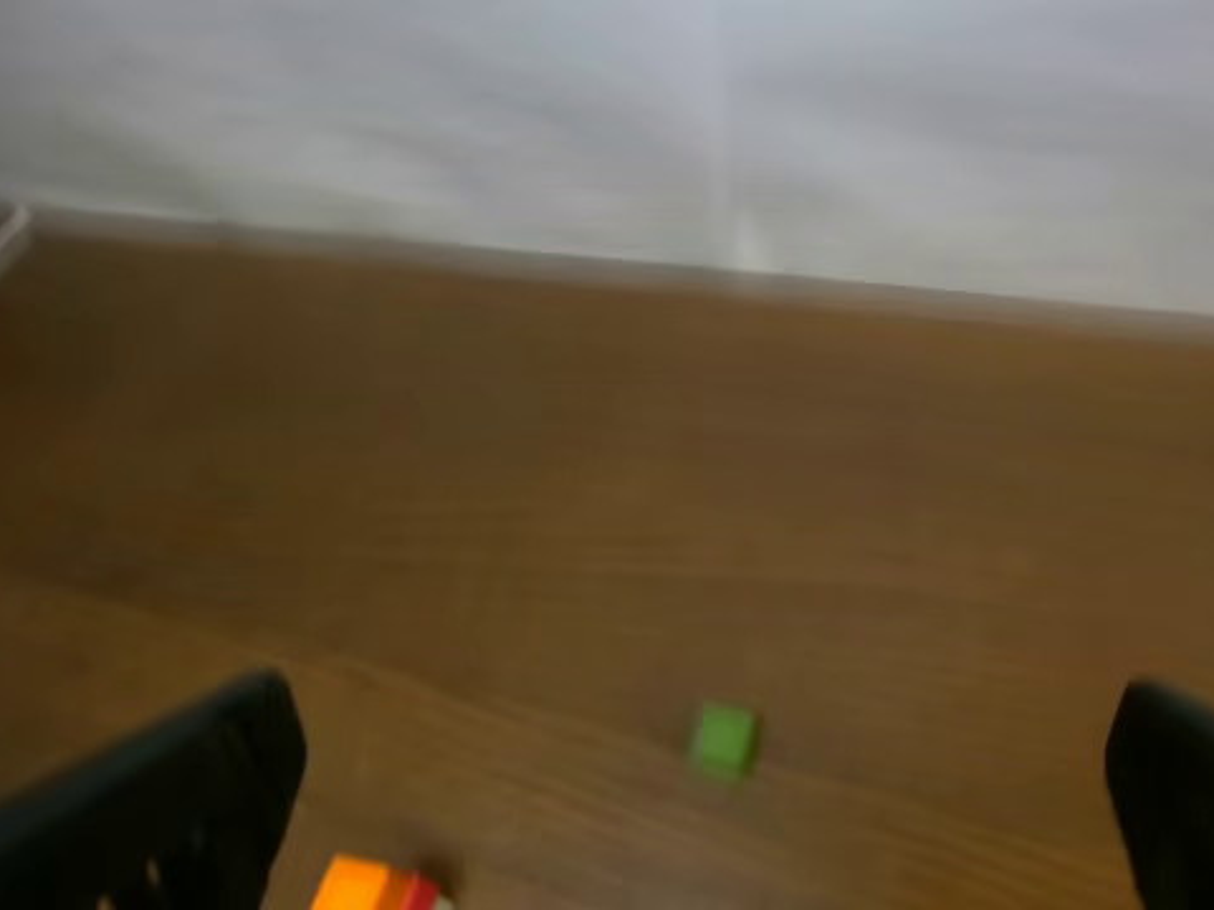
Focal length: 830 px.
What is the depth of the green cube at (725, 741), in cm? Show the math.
Actual span ≈ 3.1 cm
Edge pixels: (693, 735), (755, 747)
Span in the image = √((755 - 693)² + (747 - 735)²) = 63 px
Depth = focal length · actual span / span in the image = 830 · 3.1 / 63 = 40.8 cm
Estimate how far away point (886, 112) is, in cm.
54.4
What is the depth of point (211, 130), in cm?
73.8
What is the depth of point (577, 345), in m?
0.64
